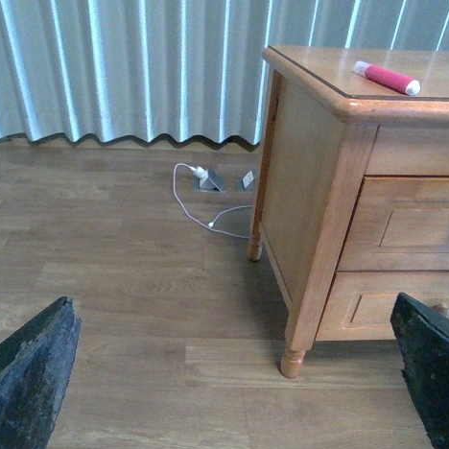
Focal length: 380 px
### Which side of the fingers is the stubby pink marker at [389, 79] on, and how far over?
219 millimeters right

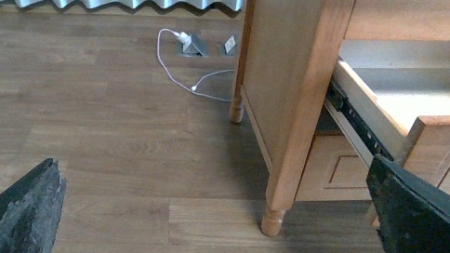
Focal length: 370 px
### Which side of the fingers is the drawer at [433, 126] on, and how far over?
218 millimeters right

